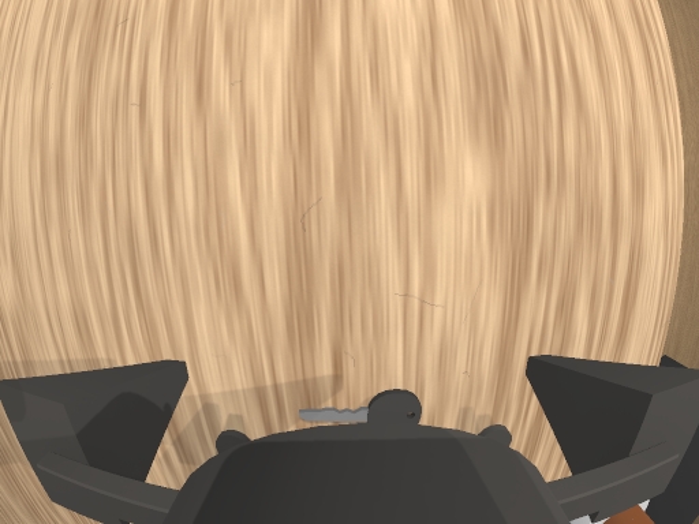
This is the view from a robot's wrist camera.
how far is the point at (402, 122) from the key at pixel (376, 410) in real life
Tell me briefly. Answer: approx 12.4 centimeters
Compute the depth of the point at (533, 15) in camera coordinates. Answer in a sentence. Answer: Its depth is about 12.1 centimeters.
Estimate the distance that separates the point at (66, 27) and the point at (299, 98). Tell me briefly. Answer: Straight line: 13.9 centimeters.
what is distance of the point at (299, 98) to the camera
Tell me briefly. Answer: Approximately 12.6 centimeters.
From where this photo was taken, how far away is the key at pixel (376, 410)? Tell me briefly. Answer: About 15.0 centimeters.
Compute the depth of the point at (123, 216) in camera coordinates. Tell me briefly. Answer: Roughly 13.1 centimeters.
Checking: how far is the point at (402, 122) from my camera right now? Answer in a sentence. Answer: That's 13.0 centimeters.
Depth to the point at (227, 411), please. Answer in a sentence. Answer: The depth is 15.1 centimeters.
